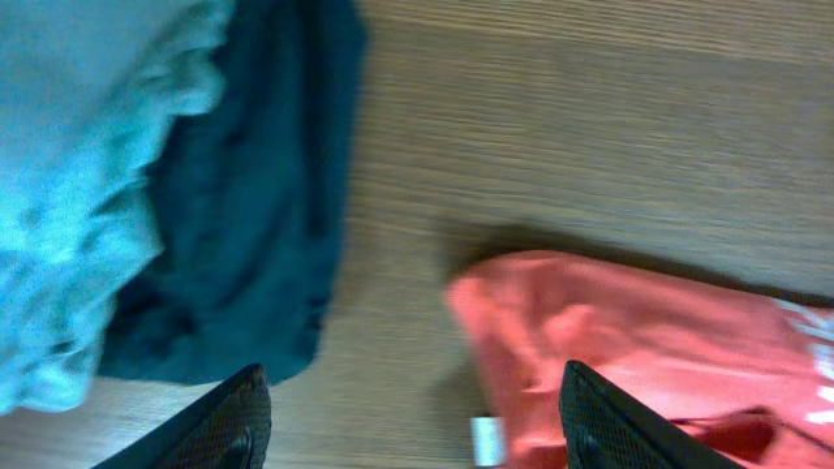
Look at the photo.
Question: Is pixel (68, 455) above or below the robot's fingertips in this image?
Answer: Below

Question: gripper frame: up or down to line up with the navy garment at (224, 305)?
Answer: Down

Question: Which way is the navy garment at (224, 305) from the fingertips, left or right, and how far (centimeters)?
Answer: Left: 8.4 cm

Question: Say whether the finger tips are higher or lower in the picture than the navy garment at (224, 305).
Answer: Lower

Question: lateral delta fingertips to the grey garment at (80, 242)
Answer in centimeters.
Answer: Left: 12.8 cm

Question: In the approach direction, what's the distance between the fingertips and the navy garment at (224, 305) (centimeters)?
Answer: 8.2 cm

